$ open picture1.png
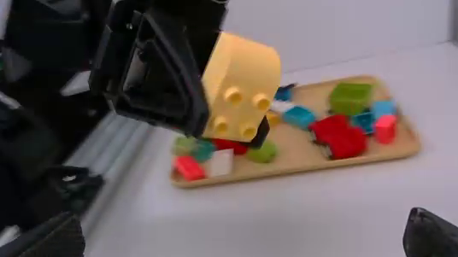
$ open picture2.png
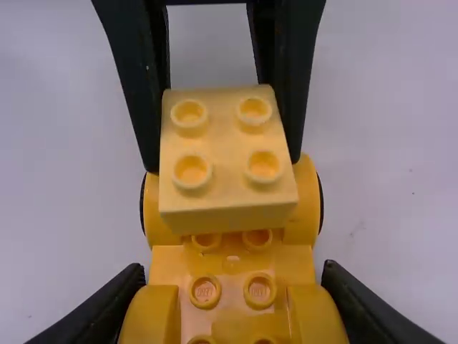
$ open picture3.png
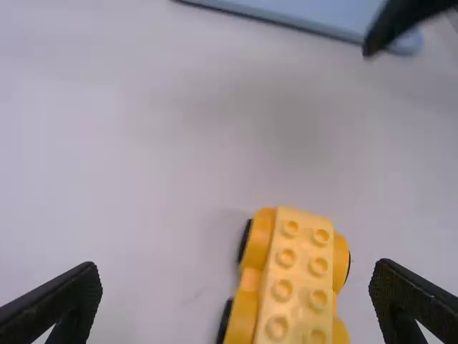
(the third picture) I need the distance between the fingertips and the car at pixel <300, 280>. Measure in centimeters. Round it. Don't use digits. Five centimetres.
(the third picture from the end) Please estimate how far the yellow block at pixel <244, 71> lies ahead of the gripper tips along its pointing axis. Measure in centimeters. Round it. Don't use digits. Eight centimetres.
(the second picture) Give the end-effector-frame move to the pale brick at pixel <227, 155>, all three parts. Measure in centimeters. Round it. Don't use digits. Left zero centimetres, then up five centimetres, then back zero centimetres.
